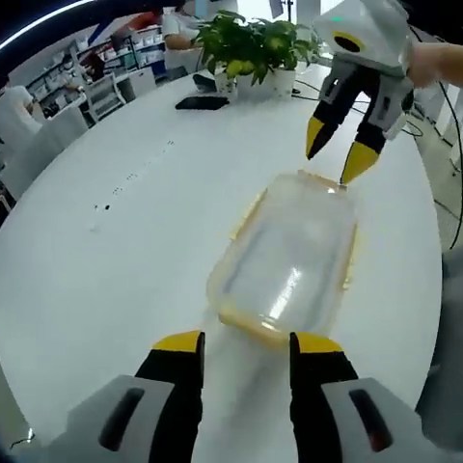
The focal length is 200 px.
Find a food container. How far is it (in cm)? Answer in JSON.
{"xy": [276, 284], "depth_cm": 23.3}
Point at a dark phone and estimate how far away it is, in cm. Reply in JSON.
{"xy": [211, 103], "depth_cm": 51.4}
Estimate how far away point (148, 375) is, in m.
0.06
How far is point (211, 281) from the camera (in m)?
0.24
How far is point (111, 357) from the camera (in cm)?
17.9
